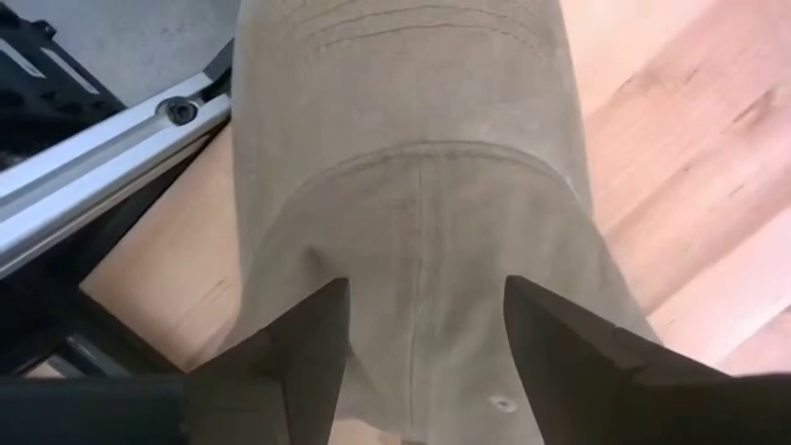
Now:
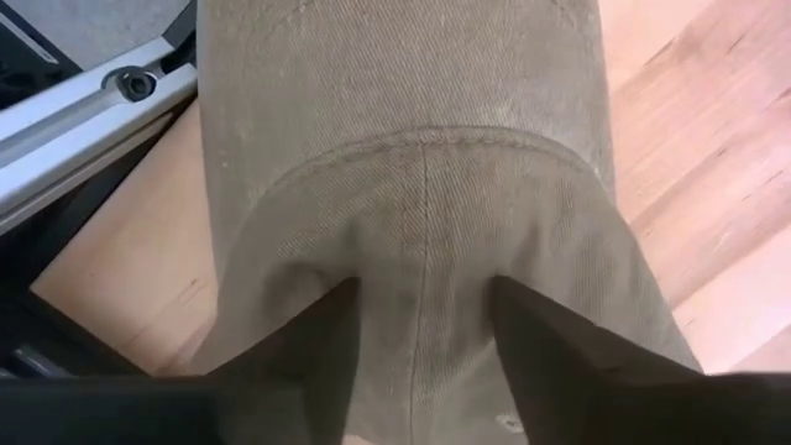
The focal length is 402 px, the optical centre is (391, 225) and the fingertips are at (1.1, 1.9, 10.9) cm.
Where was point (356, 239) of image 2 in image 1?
[364, 236]
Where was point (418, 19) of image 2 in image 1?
[413, 57]
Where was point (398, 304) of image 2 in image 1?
[397, 290]
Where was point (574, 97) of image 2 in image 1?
[545, 117]
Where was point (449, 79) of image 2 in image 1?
[438, 104]
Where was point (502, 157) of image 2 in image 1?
[484, 167]
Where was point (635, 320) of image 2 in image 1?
[607, 311]
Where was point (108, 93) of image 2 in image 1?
[159, 118]
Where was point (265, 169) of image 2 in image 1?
[287, 179]
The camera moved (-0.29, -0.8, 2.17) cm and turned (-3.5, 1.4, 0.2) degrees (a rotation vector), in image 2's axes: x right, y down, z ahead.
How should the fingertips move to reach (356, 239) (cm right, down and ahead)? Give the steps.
Match in image 1: (364, 236)
Lens distortion: small
With the camera's turn undone = (364, 236) rotated by (3.5, -1.4, -0.2) degrees = (354, 212)
Shift in y = 212 - 239 = -27 px
Pixels from centre = 212 - 225 = -13 px
Depth = (focal length · move down - pixels from centre · move ahead) / shift = (402 · (-0.8) - (-13) · 2.17) / (-27) = (-321.6 - (-28.21)) / (-27) = -293.39 / (-27) = 10.9 cm
Right of the camera = (x - centre x) · depth / focal length = (356 - 391) · 10.9 / 402 = -0.9 cm
Down from the camera = (y - centre y) · depth / focal length = (239 - 225) · 10.9 / 402 = 0.4 cm
Offset = (right, down, depth) - fingertips = (-0.9, 0.4, 10.9) - (1.1, 1.9, 10.9) = (-2.0, -1.5, 0.0) cm
Is that point where the fingertips would close? maybe
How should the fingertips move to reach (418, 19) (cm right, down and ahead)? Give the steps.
Match in image 1: (413, 57)
Lens distortion: small
With the camera's turn undone = (413, 57) rotated by (3.5, -1.4, -0.2) degrees = (403, 27)
Shift in x = 403 - 418 = -15 px
Pixels from centre = 403 - 391 = 12 px
Depth = (focal length · move right - pixels from centre · move ahead) / shift = (402 · (-0.29) - 12 · 2.17) / (-15) = (-116.58 - 26.04) / (-15) = -142.62 / (-15) = 9.5 cm
Right of the camera = (x - centre x) · depth / focal length = (418 - 391) · 9.5 / 402 = 0.6 cm
Down from the camera = (y - centre y) · depth / focal length = (19 - 225) · 9.5 / 402 = -4.9 cm
Offset = (right, down, depth) - fingertips = (0.6, -4.9, 9.5) - (1.1, 1.9, 10.9) = (-0.5, -6.8, -1.4) cm
Is that point where the fingertips would close? no
